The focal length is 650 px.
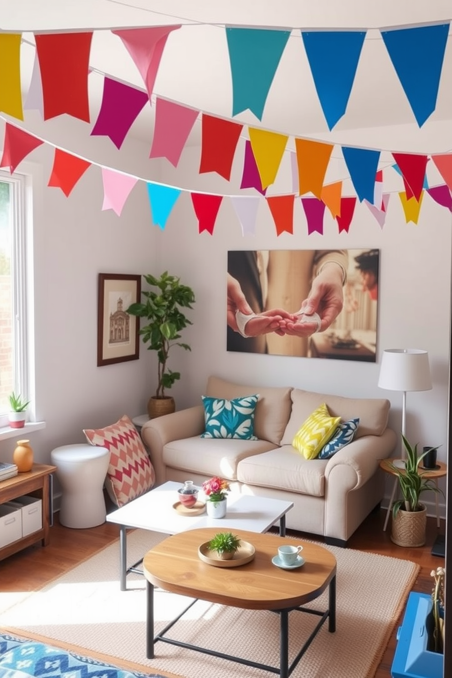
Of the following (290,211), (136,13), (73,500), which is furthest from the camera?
(73,500)

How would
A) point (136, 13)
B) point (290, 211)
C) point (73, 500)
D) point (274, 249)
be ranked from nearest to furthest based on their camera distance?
point (136, 13), point (290, 211), point (73, 500), point (274, 249)

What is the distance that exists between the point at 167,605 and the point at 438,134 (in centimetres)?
334

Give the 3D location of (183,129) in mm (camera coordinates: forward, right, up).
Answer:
(2287, -151, 744)

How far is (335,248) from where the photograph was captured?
4.71 metres

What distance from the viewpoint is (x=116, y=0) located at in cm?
251

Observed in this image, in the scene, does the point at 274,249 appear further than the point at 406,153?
Yes

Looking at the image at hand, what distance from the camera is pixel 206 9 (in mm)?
2590

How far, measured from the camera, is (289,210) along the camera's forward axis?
11.3 feet

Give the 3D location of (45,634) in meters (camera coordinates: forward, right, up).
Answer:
(2.91, -0.81, -1.33)

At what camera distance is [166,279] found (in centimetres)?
497

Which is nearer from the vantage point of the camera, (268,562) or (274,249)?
(268,562)

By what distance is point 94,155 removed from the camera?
4.54m

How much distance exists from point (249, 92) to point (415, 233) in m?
2.88

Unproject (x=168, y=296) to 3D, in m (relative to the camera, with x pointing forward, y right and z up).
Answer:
(4.93, -0.44, 0.32)

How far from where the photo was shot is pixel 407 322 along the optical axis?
14.7ft

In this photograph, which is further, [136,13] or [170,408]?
[170,408]

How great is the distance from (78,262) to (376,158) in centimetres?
244

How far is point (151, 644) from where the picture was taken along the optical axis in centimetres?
273

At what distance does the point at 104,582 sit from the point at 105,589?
0.08 m

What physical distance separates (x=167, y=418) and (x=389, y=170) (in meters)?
2.31

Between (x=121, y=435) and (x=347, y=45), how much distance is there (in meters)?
3.19

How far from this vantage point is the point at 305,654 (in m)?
2.80
